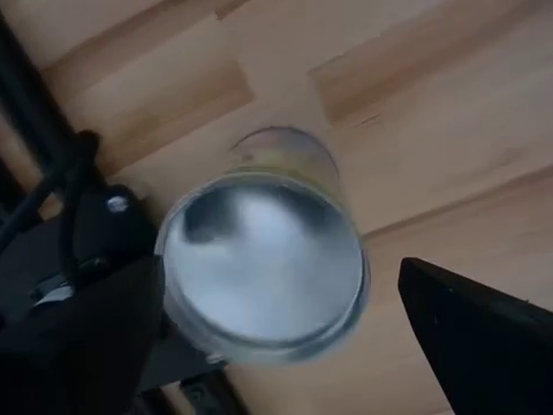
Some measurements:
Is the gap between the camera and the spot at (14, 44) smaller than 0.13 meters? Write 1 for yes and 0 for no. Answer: 0
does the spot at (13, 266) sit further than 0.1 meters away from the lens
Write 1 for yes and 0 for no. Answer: 1
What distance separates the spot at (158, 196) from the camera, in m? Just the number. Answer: 0.218
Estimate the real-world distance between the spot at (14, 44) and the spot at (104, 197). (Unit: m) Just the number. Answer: 0.095
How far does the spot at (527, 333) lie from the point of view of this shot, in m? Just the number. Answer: 0.067
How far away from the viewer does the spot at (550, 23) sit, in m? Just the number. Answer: 0.172
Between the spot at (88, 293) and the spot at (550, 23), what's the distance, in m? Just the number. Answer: 0.211
